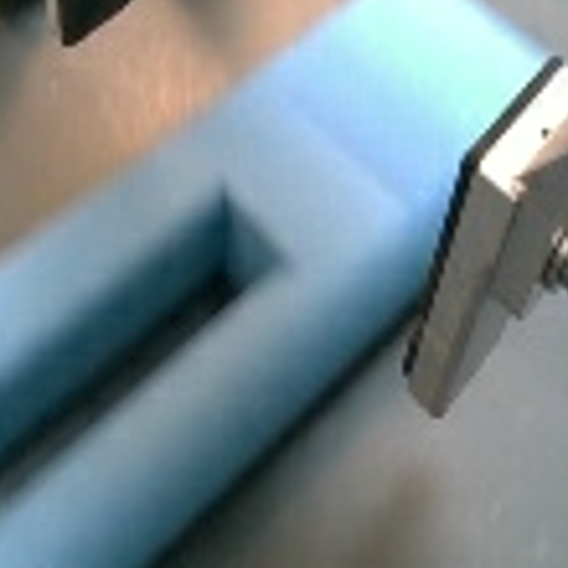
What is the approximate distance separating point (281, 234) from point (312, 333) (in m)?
0.017

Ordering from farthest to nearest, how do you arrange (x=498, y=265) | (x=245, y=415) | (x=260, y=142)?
(x=260, y=142) → (x=245, y=415) → (x=498, y=265)

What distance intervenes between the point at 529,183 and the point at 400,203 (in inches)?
2.27

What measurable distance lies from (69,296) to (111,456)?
2.7 centimetres

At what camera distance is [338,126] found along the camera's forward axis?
0.572 feet

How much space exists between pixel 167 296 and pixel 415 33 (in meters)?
0.076

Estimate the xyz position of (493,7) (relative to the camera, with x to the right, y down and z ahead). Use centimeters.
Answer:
(5.7, -5.7, 23.3)

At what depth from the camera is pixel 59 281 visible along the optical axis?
0.148 metres

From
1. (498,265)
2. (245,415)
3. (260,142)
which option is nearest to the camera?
(498,265)

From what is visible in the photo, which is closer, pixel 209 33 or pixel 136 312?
pixel 136 312

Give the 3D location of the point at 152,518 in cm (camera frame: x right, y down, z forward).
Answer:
(-2.2, 2.9, 13.2)

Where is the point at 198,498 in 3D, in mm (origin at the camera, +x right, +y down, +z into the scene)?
(-15, 28, 138)

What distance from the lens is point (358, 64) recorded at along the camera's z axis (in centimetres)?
18.5

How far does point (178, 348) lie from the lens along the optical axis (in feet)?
0.548

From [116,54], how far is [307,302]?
9.1 cm

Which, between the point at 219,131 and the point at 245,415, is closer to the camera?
the point at 245,415

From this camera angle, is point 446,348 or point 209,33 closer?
point 446,348

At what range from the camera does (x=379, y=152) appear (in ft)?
0.562

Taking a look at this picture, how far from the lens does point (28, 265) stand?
0.149 metres

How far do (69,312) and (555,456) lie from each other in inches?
3.77

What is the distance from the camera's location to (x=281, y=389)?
14.6 cm

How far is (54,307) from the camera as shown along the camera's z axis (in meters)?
0.145

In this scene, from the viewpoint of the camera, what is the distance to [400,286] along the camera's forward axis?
16.2 centimetres
